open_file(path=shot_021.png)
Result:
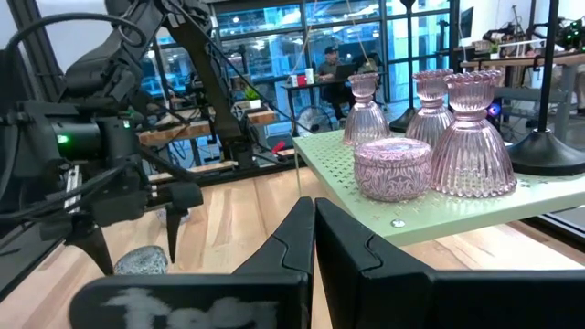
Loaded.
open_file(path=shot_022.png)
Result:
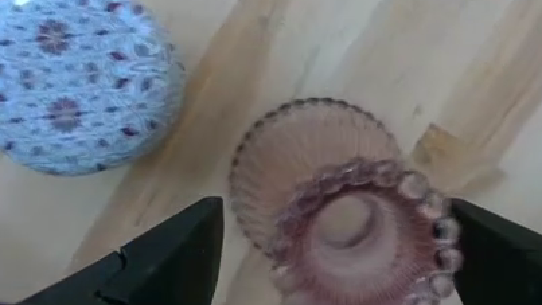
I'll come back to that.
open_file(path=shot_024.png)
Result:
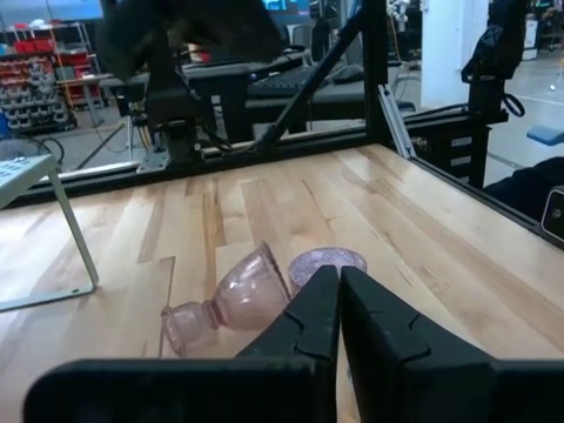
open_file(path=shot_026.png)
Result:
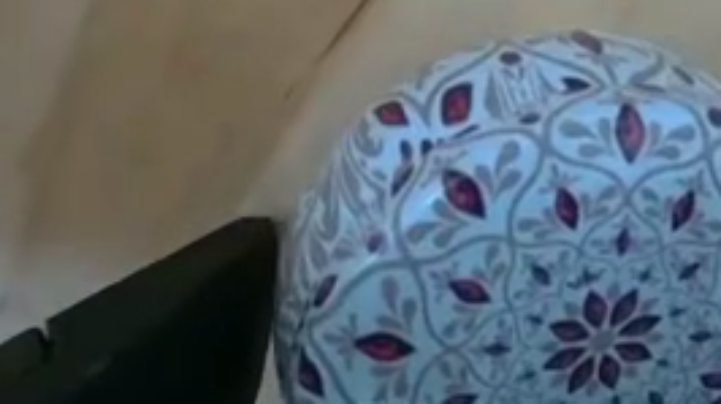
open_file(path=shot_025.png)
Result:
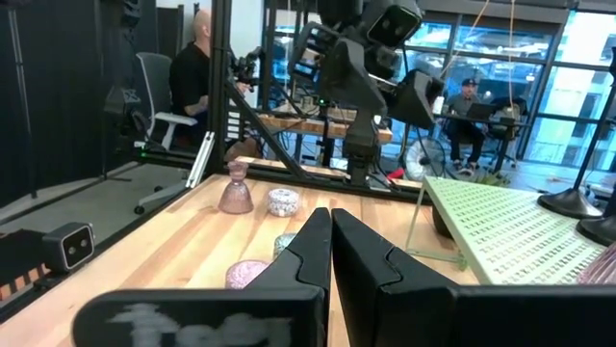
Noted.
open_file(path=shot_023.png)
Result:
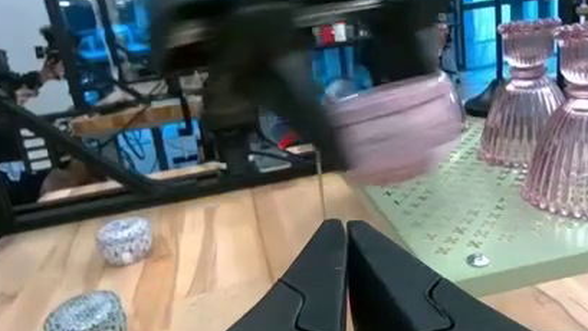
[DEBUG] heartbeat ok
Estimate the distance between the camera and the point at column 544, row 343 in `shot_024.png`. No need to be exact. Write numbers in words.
two hundred forty-six millimetres
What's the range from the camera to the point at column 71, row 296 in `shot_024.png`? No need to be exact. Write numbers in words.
three hundred eighty-four millimetres
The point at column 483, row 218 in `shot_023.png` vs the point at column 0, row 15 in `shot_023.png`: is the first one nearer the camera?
yes
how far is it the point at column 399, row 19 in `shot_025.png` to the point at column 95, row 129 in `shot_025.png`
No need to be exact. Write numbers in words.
three thousand eighty-two millimetres
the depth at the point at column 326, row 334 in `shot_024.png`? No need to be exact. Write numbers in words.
sixty-five millimetres
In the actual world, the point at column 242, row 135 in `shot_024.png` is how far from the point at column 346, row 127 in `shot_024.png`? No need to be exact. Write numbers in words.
three hundred seventeen millimetres
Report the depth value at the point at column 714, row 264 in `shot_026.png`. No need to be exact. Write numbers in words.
seventy-nine millimetres
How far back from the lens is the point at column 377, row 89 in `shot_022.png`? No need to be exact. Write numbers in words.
one hundred seventy-two millimetres
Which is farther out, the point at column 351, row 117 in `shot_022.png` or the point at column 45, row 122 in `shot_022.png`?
the point at column 351, row 117 in `shot_022.png`
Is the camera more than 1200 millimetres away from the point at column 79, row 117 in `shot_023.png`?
yes
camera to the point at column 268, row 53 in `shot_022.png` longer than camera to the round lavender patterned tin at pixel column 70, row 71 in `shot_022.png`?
yes
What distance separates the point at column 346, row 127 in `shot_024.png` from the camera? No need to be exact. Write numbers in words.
seven hundred eighty-nine millimetres
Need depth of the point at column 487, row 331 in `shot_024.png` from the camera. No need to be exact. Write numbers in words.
two hundred sixty-three millimetres
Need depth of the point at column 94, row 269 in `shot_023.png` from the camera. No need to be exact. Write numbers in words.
five hundred fifty-four millimetres
